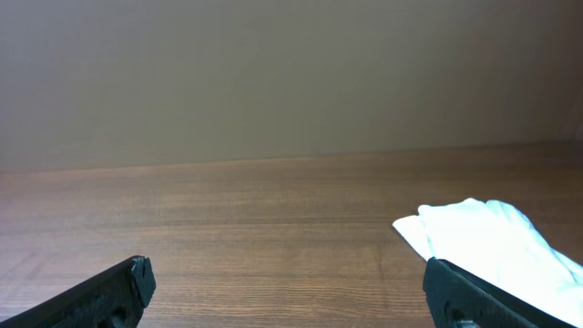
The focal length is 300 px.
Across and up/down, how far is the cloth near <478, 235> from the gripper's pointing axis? Right 23.2 cm and down 16.0 cm.
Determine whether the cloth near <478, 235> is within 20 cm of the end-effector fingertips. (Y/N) N.
